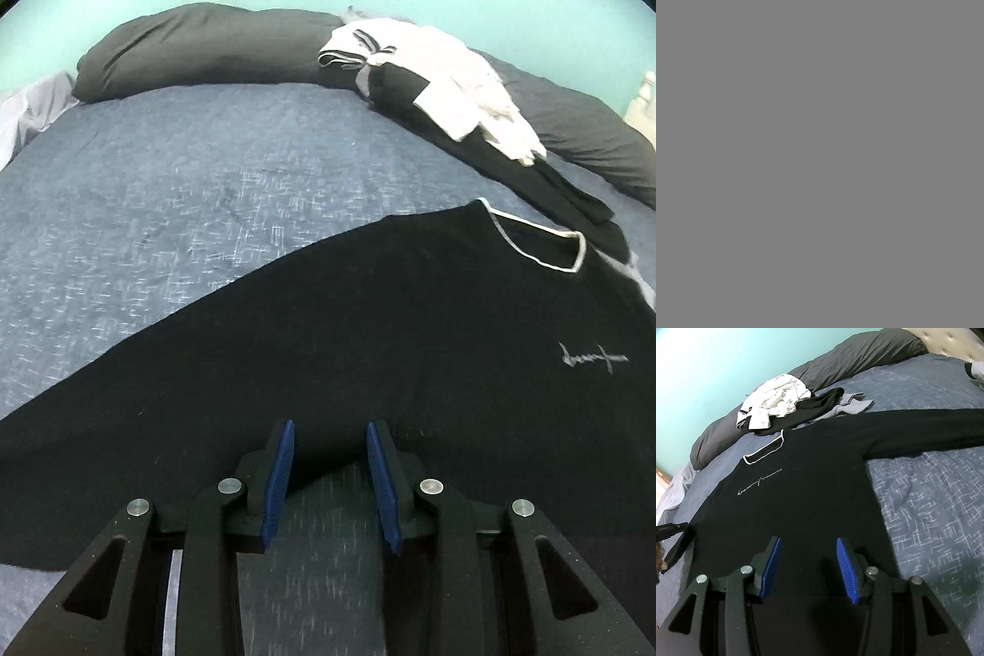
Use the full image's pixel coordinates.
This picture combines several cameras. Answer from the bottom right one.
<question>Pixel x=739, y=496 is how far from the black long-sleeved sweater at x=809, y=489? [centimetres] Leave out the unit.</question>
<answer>19.9</answer>
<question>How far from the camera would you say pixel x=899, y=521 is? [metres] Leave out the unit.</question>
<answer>0.149</answer>
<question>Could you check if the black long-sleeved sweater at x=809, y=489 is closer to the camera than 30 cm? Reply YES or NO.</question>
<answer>YES</answer>
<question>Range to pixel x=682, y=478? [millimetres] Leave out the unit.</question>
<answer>941</answer>
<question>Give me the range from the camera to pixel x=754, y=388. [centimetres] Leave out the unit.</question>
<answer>87.7</answer>
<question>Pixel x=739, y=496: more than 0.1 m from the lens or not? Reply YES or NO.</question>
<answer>YES</answer>
